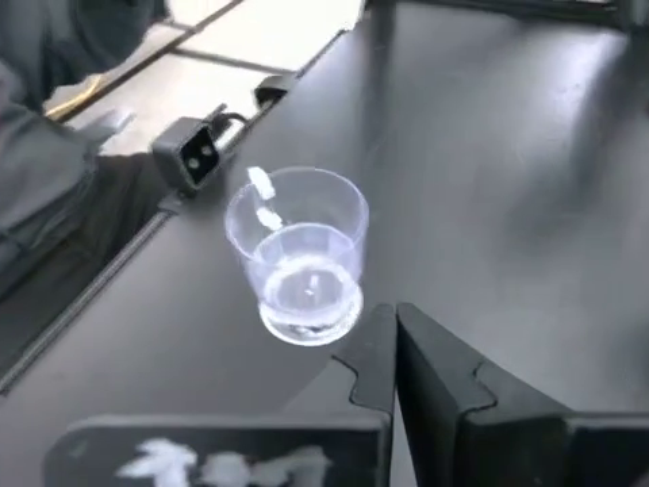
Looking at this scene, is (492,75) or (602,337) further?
(492,75)

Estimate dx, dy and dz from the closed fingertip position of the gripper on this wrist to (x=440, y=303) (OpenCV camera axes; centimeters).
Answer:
(6.0, 2.0, 17.6)

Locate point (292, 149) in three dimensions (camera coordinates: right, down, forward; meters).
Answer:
(-0.028, -0.086, 0.403)

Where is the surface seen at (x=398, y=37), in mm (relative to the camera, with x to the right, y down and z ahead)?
(91, -254, 534)

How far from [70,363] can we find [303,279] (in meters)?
0.16

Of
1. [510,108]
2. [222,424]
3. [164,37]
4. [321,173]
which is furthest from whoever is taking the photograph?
[164,37]

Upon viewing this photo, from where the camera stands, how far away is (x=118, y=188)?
71.6cm

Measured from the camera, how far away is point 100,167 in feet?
2.45

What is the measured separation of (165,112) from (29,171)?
4.909 ft

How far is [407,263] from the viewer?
1.011 ft

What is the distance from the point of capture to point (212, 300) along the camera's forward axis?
0.30 metres

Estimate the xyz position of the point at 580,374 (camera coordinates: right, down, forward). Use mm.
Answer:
(149, 76, 245)

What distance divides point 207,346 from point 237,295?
1.59 inches

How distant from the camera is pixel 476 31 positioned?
52.8 centimetres

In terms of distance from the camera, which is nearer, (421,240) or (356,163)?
(421,240)

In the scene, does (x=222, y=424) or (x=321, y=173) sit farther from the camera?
(x=321, y=173)

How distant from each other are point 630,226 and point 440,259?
0.15 meters

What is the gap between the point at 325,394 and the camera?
0.06 m

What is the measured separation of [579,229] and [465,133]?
138 millimetres

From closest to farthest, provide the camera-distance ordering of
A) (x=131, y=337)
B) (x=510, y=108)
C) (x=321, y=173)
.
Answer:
(x=321, y=173)
(x=131, y=337)
(x=510, y=108)

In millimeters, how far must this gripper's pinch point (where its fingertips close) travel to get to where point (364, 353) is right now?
34

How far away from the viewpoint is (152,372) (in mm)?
270

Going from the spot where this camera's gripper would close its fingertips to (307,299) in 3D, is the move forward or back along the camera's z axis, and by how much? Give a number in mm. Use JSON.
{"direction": "forward", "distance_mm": 137}

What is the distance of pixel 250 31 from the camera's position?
8.067 ft

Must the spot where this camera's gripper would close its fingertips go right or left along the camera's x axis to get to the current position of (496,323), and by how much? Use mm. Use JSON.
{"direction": "right", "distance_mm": 93}

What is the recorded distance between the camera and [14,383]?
270 millimetres

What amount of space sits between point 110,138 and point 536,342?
85.1 centimetres
